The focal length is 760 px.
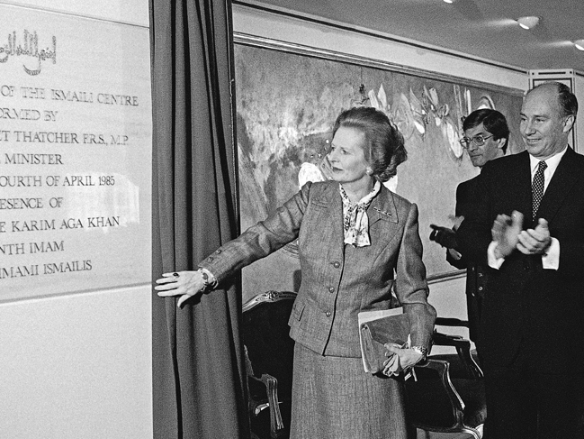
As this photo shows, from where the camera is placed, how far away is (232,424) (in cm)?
296

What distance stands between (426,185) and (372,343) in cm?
397

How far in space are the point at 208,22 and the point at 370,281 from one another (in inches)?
48.0

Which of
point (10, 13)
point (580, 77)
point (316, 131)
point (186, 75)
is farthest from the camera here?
point (580, 77)

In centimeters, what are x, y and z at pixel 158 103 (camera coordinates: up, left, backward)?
(43, 49, -281)

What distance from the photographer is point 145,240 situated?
2863 millimetres

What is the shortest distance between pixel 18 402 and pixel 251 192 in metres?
2.40

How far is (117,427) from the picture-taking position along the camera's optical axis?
2.75 metres

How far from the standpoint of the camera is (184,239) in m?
2.85

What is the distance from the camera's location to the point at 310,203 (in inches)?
111

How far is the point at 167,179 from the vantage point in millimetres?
2823

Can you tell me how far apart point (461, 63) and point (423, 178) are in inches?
52.7

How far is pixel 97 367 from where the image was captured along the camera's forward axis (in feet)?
8.78

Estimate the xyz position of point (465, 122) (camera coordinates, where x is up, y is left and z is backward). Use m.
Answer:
(0.52, -0.92, -4.05)

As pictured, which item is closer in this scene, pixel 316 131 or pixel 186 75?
pixel 186 75

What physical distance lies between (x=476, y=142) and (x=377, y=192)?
137 cm

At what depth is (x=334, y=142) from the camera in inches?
109

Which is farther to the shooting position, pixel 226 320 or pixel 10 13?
pixel 226 320

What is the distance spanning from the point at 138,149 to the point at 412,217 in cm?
105

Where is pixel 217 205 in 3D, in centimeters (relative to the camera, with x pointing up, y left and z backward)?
(6, 30, -301)

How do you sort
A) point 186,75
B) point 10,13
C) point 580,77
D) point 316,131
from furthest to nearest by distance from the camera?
point 580,77
point 316,131
point 186,75
point 10,13

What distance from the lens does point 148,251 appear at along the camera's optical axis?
2869mm

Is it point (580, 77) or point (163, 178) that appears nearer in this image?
point (163, 178)
